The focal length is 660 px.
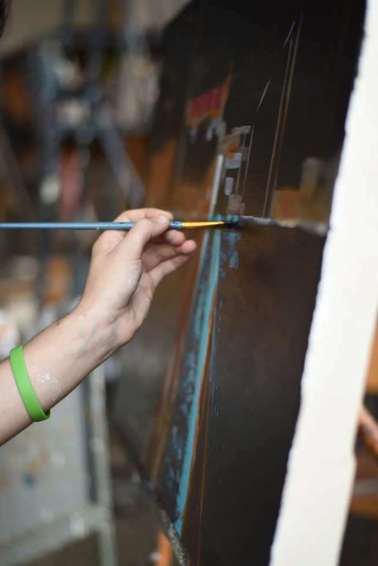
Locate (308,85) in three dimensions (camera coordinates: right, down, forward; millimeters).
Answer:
(84, -139, 467)

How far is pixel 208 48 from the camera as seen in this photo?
74 centimetres

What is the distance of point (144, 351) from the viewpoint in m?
0.91

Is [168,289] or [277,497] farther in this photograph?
[168,289]

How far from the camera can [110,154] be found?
255cm

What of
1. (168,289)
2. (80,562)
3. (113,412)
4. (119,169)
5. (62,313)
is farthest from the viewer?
(119,169)

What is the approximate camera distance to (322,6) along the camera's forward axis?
466 millimetres

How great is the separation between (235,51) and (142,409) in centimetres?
47

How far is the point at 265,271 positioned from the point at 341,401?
118 millimetres

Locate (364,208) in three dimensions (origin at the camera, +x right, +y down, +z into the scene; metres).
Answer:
(0.11, -0.05, 0.41)

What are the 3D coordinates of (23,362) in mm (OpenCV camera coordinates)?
(-135, 65, 538)

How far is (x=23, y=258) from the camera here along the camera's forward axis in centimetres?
377

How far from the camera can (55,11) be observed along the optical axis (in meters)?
6.54

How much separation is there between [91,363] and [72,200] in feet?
9.68

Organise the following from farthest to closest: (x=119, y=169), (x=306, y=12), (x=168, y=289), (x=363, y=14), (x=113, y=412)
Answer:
1. (x=119, y=169)
2. (x=113, y=412)
3. (x=168, y=289)
4. (x=306, y=12)
5. (x=363, y=14)

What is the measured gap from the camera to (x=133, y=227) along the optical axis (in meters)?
0.57

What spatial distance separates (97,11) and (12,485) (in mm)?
1656

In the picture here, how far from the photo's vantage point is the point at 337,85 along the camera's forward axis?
0.43 meters

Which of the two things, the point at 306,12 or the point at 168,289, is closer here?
the point at 306,12

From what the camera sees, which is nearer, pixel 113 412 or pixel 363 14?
pixel 363 14

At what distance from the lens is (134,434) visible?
0.89 m

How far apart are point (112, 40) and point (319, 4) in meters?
1.96

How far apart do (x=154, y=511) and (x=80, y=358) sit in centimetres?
27
